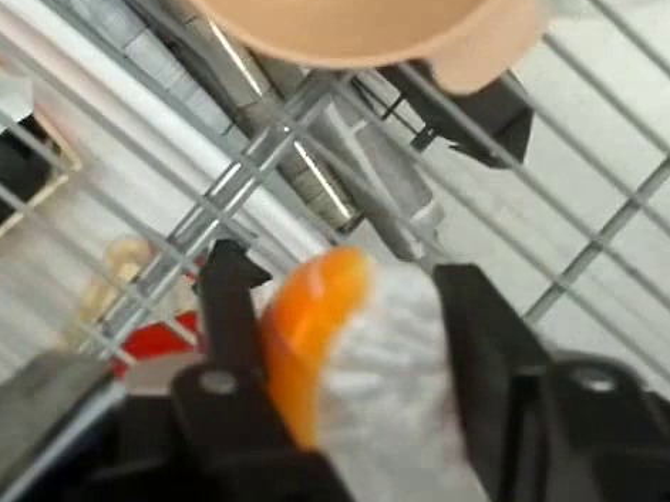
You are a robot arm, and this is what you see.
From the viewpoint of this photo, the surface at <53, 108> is 717 millimeters away.
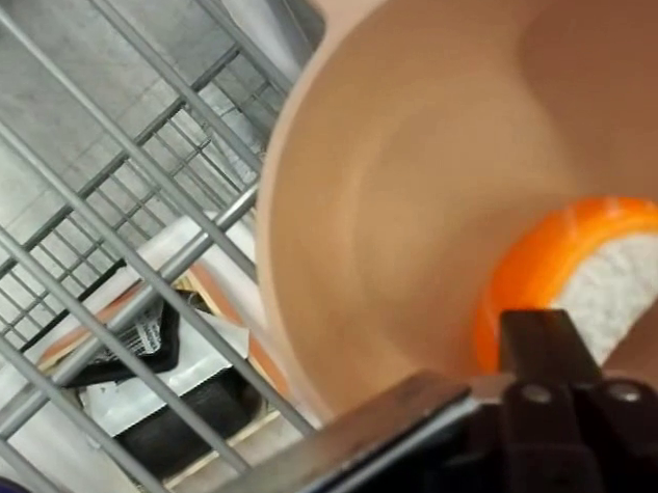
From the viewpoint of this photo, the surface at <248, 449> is 598 millimeters away.
